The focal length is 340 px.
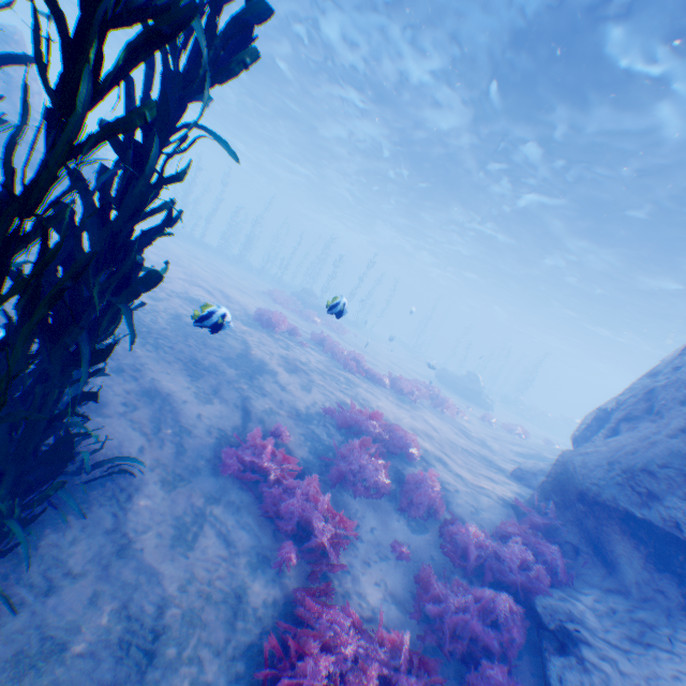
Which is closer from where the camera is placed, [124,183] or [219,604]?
[124,183]

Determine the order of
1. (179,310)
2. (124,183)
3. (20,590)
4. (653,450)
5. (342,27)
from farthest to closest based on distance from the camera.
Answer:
(342,27), (179,310), (653,450), (20,590), (124,183)

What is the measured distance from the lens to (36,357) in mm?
3027

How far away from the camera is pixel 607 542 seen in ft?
21.2

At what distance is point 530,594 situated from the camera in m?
5.92

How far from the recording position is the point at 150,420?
611cm

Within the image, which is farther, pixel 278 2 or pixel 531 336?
pixel 531 336

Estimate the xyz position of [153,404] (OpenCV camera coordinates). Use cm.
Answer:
(-355, 116, 643)

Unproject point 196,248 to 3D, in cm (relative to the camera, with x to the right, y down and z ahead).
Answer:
(-1363, -884, 3195)

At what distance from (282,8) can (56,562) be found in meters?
21.1

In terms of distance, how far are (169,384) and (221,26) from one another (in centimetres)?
2268

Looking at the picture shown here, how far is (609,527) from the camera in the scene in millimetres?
6480

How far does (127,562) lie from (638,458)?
888 cm

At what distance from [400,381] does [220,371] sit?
9.23 m

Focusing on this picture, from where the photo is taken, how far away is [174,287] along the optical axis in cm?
1274

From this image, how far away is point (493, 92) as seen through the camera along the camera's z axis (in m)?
13.9

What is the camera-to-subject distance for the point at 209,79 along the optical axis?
111 inches

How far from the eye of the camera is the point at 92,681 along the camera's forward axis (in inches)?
126

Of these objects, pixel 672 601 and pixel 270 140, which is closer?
pixel 672 601

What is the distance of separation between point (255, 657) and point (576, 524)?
650 centimetres

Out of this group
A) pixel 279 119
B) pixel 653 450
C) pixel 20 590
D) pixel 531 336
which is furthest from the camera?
pixel 531 336

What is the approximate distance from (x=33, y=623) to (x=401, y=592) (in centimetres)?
497

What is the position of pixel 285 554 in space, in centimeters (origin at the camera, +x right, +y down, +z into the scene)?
(-90, 334, 541)
